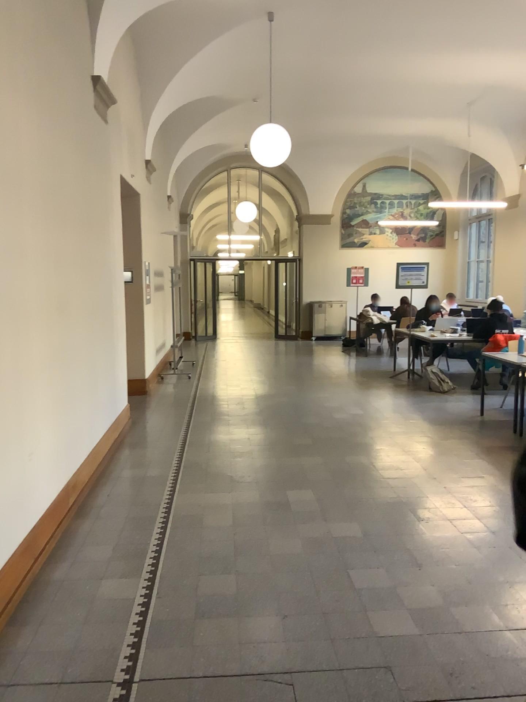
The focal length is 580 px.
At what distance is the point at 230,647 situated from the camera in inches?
96.9

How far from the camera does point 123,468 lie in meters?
4.74

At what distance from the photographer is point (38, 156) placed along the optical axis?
3264mm

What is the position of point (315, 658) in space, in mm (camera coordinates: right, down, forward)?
(219, 1295, 2395)

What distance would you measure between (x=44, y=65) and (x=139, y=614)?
3.07 metres

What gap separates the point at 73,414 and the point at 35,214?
145cm

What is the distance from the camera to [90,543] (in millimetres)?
3408

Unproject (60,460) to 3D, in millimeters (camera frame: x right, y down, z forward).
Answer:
(-1259, 732, 3633)

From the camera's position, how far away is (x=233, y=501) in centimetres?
405

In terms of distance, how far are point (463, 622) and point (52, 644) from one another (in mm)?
1806

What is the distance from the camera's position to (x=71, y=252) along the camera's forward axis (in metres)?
3.98

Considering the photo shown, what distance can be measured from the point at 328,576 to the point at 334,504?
982mm

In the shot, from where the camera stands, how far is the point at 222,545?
3.39 metres

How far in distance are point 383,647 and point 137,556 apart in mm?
1456

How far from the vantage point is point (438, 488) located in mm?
4254

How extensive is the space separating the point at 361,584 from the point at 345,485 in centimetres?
141

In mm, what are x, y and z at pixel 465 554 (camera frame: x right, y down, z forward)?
(1150, 1187, 3283)

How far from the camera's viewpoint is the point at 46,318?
3371 mm
